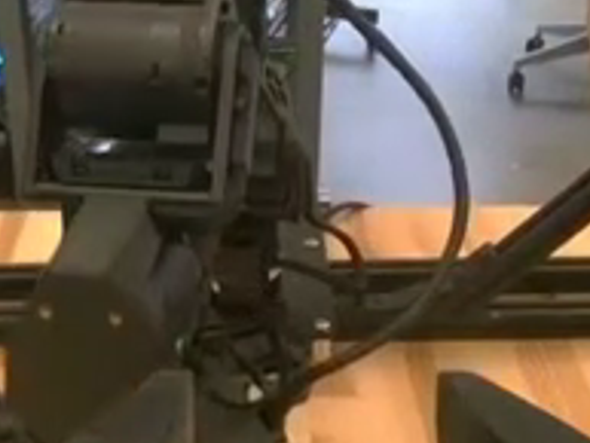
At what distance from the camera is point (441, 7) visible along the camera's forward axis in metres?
4.15

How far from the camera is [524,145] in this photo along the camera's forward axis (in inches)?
117.40

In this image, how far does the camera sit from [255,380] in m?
0.48

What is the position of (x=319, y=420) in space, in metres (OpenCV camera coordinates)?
(0.014, 0.120, 0.597)

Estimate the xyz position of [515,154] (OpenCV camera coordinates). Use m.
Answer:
(0.632, -0.193, 2.916)

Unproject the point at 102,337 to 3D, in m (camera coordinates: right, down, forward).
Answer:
(-0.064, 0.038, 0.322)

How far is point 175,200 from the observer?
0.36 metres

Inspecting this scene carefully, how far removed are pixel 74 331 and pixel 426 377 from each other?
35.6 cm

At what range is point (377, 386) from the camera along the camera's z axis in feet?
2.06

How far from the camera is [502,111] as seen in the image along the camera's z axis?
3194 mm

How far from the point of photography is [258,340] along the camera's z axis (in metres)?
0.50

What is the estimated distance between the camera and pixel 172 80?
1.164 feet

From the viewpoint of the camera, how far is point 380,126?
10.139ft
